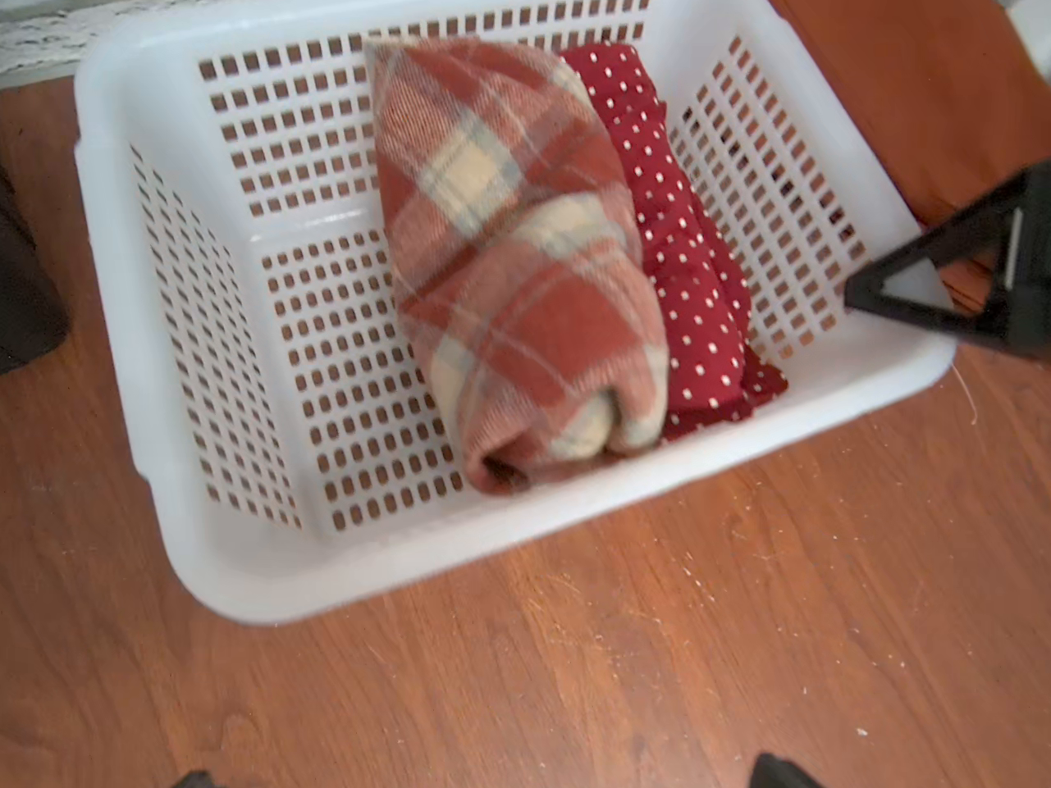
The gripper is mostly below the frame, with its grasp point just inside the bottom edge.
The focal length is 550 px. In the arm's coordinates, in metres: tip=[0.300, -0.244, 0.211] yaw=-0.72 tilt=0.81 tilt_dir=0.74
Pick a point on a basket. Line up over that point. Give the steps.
Basket: at (296, 462)
Where the gripper would land: (452, 712)
Offset right in the image ≈ -0.088 m
Offset up in the image ≈ 0.121 m
Image right, in the arm's axes = (cos(yaw), sin(yaw)) = (cos(-0.72), sin(-0.72)) = (0.752, -0.659)
Image up, in the arm's axes = (-sin(yaw), cos(yaw)) = (0.659, 0.752)
Move = offset right × image right + offset up × image up = -0.088 × (0.752, -0.659) + 0.121 × (0.659, 0.752) = (0.014, 0.149) m
Goal = tip + move = (0.300, -0.244) + (0.014, 0.149) = (0.314, -0.095) m
Length of the move = √(0.014² + 0.149²) = 0.150 m
Lined up before moving (within 0.02 m)? 0.150 ≥ 0.02, so no
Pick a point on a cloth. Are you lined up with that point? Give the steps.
Cloth: at (526, 294)
Where the gripper would land: (452, 712)
Offset right in the image ≈ 0.022 m
Offset up in the image ≈ 0.152 m
Image right, in the arm's axes = (cos(yaw), sin(yaw)) = (cos(-0.72), sin(-0.72)) = (0.752, -0.659)
Image up, in the arm's axes = (-sin(yaw), cos(yaw)) = (0.659, 0.752)
Move = offset right × image right + offset up × image up = 0.022 × (0.752, -0.659) + 0.152 × (0.659, 0.752) = (0.117, 0.100) m
Goal = tip + move = (0.300, -0.244) + (0.117, 0.100) = (0.417, -0.144) m
Length of the move = √(0.117² + 0.100²) = 0.154 m
Lined up (within 0.02 m)? 0.154 ≥ 0.02, so no
